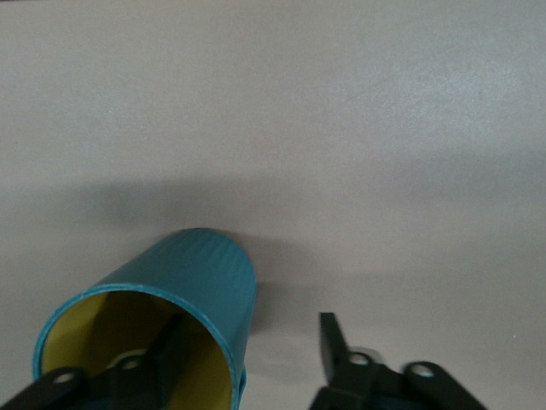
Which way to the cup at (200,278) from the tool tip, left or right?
left
